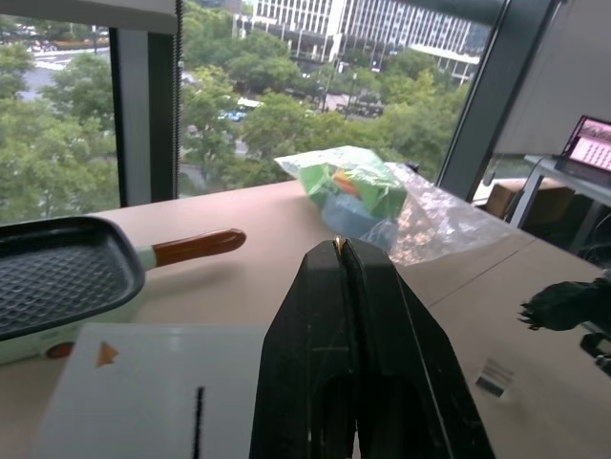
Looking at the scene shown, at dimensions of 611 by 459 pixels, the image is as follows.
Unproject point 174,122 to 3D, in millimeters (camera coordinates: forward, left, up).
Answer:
(740, 262, 211)

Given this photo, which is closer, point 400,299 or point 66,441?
point 400,299

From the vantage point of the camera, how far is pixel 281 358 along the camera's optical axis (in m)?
0.06

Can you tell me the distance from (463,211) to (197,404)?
0.69 meters

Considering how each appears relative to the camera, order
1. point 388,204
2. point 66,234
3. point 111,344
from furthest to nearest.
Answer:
point 388,204 > point 66,234 > point 111,344

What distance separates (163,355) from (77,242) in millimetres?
312

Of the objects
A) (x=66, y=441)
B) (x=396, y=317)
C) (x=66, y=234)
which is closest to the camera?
(x=396, y=317)

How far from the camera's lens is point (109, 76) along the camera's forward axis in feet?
3.11

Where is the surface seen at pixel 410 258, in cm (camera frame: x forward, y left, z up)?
(58.6, -16.6, -4.8)

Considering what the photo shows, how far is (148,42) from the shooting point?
66.9cm

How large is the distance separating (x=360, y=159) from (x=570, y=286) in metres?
0.48

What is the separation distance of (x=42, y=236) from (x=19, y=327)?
0.433 ft

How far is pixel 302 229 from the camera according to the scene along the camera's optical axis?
613 millimetres

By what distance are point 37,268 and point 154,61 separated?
19.02 inches

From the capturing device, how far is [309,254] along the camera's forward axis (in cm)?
8.5

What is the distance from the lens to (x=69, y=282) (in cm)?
37.1

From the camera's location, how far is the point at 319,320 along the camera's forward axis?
6.5cm

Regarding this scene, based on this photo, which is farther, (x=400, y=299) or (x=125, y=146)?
(x=125, y=146)

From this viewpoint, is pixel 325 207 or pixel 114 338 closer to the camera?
pixel 114 338

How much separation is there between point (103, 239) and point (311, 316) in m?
0.44

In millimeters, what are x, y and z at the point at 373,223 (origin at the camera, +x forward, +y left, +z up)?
(570, -104, 8)

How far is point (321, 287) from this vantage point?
0.07 metres

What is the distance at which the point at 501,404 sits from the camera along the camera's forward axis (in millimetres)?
370
